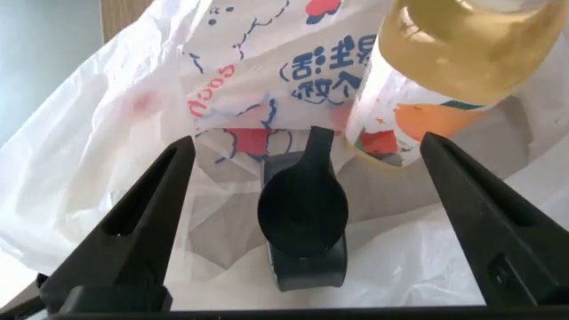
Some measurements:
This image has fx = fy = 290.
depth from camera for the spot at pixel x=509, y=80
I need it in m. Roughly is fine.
0.11 meters, roughly.
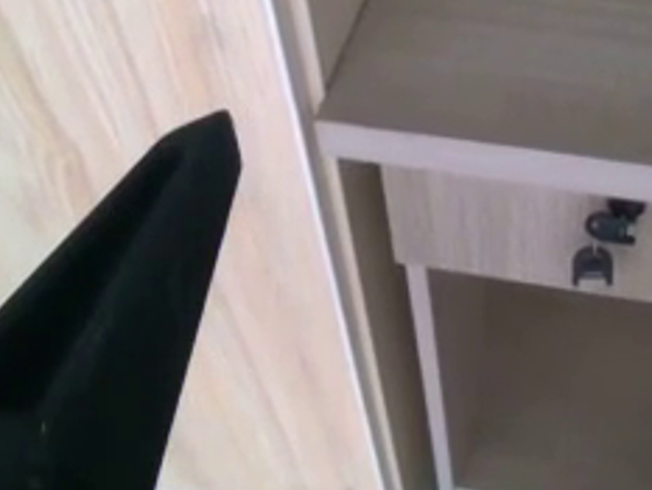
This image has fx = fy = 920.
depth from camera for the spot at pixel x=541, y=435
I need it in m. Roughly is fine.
0.93 meters, roughly.
